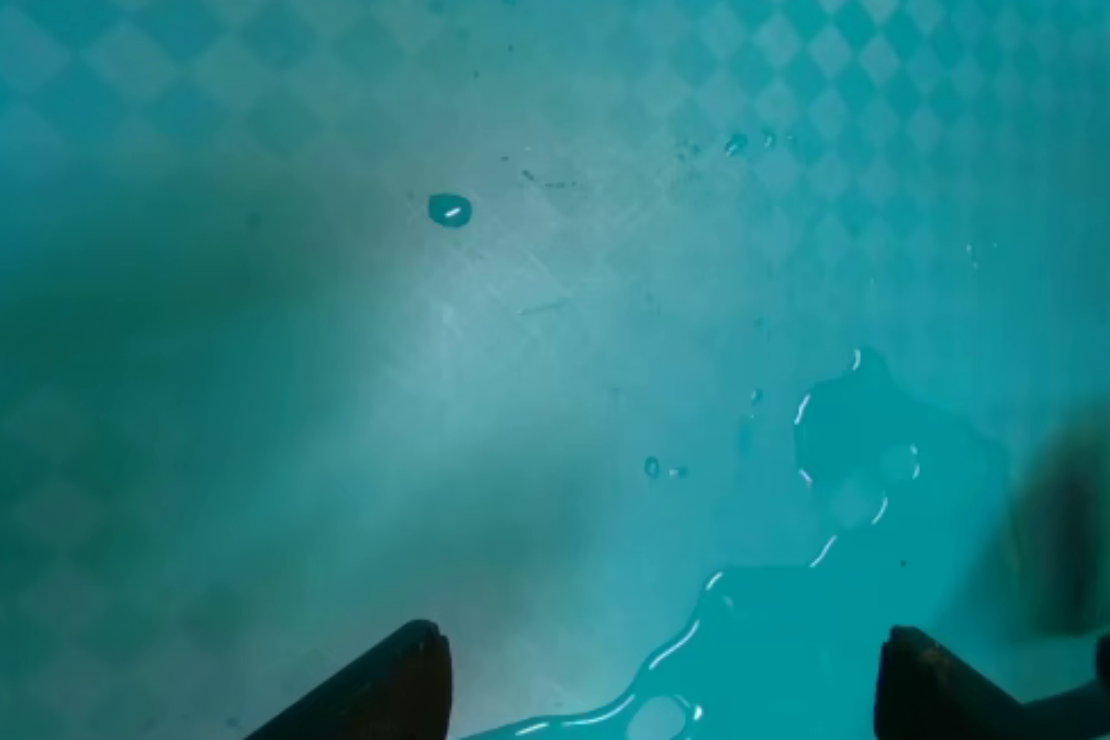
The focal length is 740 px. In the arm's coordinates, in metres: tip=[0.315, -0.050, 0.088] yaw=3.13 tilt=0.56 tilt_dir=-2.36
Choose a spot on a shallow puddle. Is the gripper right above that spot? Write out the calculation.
Shallow puddle: at (856, 452)
Spot straight below the gripper: (505, 508)
Error right in the picture: about 0.108 m
Error up in the picture: about 0.008 m
Picture right, in the arm's axes = (cos(yaw), sin(yaw)) = (cos(3.13), sin(3.13)) = (-1.000, 0.012)
Picture up, in the arm's axes = (-sin(yaw), cos(yaw)) = (-0.012, -1.000)
Move = error right * picture right + error up * picture up = 0.108 * (-1.000, 0.012) + 0.008 * (-0.012, -1.000) = (-0.108, -0.007) m
Target = tip + move = (0.315, -0.050) + (-0.108, -0.007) = (0.207, -0.057) m
Distance to move = sqrt((-0.108)^2 + (-0.007)^2) = 0.108 m
Lined up (within 0.02 m)? 0.108 >= 0.02, so no
